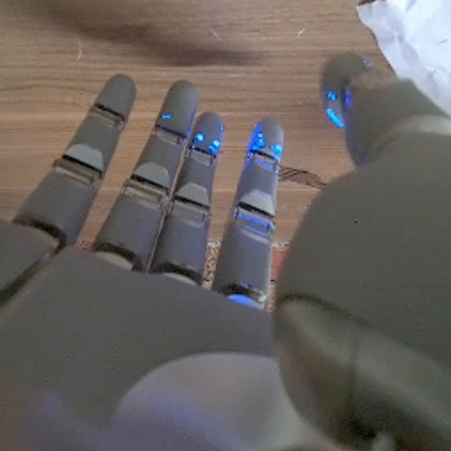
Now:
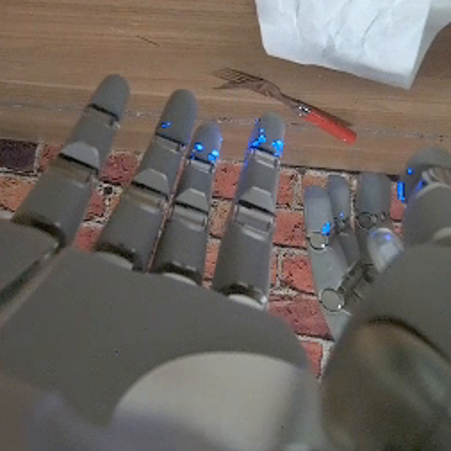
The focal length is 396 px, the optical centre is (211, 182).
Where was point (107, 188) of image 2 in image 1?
hidden
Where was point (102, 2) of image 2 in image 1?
hidden
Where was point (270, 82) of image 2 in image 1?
[307, 173]
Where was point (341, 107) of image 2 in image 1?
hidden
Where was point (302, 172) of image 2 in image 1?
hidden
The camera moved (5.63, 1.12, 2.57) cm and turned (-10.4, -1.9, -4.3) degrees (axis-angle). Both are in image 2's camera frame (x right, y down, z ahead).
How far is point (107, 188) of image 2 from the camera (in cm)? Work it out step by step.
Same point in image 1: hidden, so can't triangulate
Estimated depth ≈ 73.9 cm
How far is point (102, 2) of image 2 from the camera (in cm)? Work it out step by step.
Same point in image 1: hidden, so can't triangulate
Estimated depth ≈ 24.4 cm
